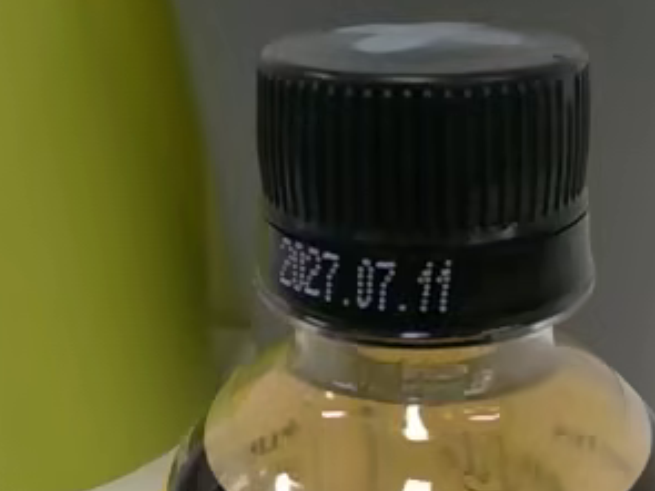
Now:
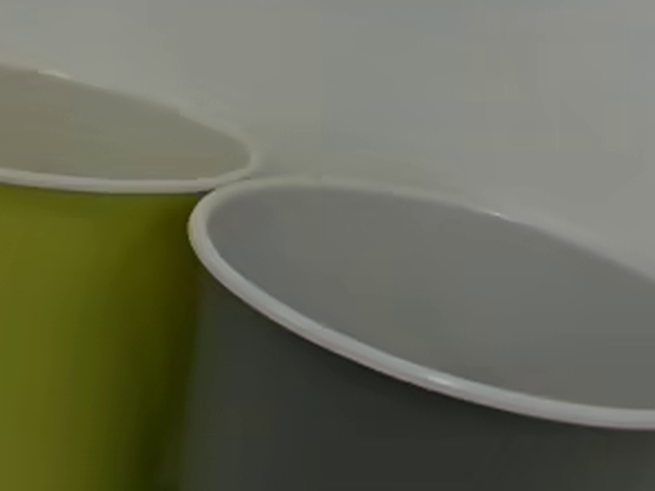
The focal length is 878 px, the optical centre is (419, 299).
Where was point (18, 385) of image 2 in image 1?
[16, 159]
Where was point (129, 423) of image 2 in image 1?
[153, 196]
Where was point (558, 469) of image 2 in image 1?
out of view
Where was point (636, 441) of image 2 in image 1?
out of view
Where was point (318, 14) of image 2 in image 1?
out of view
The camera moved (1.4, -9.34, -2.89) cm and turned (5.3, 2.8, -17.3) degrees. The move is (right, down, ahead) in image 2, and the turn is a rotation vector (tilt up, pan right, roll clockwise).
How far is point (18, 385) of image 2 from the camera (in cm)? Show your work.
In image 1: (16, 159)
Lens distortion: small
With the camera's turn undone = (16, 159) rotated by (-5.3, -2.8, 17.3) degrees = (19, 118)
Parallax in y = 118 - 385 = -267 px
Pixels from centre = 118 - 299 = -181 px
Depth = (focal length * move down - pixels from centre * move ahead) / parallax = (878 * (-9.34) - (-181) * (-2.89)) / (-267) = (-8200.52 - 523.09) / (-267) = -8723.61 / (-267) = 32.7 cm
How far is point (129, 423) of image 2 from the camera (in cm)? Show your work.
In image 1: (153, 196)
Lens distortion: small
With the camera's turn undone = (153, 196) rotated by (-5.3, -2.8, 17.3) degrees = (140, 195)
Parallax in y = 195 - 423 = -228 px
Pixels from centre = 195 - 299 = -104 px
Depth = (focal length * move down - pixels from centre * move ahead) / parallax = (878 * (-9.34) - (-104) * (-2.89)) / (-228) = (-8200.52 - 300.56) / (-228) = -8501.08 / (-228) = 37.3 cm
